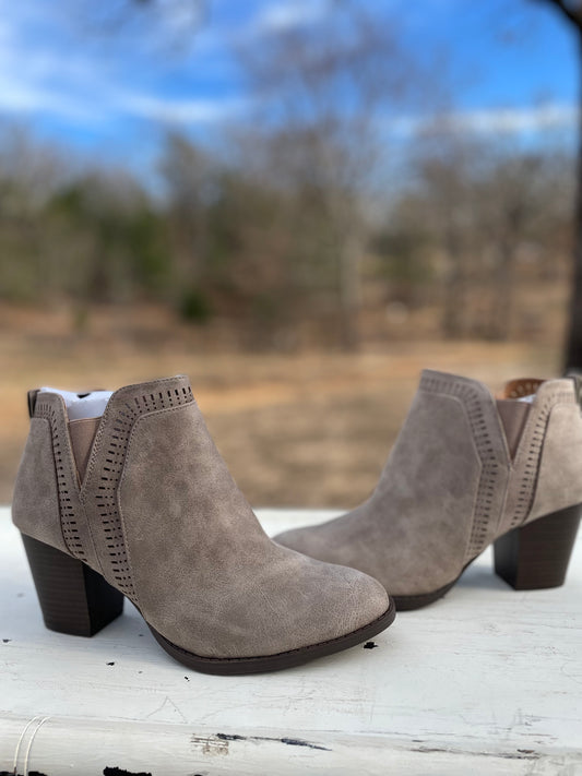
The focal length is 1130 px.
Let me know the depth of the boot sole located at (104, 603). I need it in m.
about 0.689 metres
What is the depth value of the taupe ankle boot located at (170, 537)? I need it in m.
about 0.645 metres
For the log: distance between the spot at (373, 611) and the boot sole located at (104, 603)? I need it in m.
about 0.170 metres
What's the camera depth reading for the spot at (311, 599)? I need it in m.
about 0.634 metres
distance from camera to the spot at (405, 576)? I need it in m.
about 0.707 metres
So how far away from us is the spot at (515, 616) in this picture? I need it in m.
about 0.705 metres
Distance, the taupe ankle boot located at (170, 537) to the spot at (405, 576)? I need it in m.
about 0.157 metres
